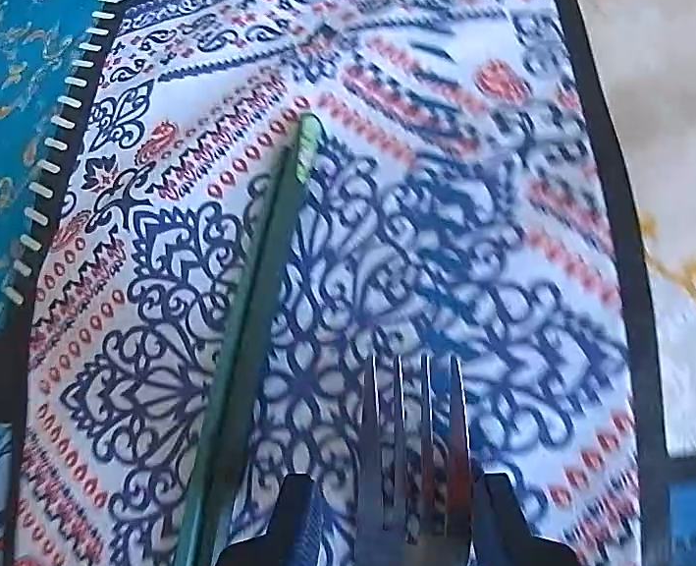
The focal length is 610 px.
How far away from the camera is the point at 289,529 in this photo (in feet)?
0.312

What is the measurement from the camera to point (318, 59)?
18.0 centimetres

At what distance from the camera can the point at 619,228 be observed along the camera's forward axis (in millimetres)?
133

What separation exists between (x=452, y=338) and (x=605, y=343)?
0.034 m

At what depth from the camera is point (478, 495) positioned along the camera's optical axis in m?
0.107

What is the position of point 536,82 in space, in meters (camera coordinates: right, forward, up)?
(0.052, 0.160, 0.058)

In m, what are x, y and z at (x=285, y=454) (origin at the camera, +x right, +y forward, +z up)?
(-0.015, 0.138, -0.040)

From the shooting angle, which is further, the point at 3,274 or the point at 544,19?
the point at 3,274

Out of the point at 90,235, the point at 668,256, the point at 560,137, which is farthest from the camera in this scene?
the point at 90,235

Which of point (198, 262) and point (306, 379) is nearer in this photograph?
point (306, 379)

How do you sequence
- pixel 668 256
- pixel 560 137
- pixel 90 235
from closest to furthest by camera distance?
pixel 668 256 < pixel 560 137 < pixel 90 235

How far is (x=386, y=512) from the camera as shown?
4.84 inches

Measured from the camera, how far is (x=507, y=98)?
0.525ft

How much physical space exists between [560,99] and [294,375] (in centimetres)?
10.2

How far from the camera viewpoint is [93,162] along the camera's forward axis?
19.6cm

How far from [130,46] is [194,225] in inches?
3.85

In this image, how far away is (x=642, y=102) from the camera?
0.146 m

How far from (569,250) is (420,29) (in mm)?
87

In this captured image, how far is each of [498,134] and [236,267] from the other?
0.257 ft

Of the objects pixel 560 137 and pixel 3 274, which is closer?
pixel 560 137

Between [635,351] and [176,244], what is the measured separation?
0.411ft

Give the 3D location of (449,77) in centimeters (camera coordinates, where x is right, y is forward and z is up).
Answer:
(2.8, 16.8, 6.0)

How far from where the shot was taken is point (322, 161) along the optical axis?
167 mm
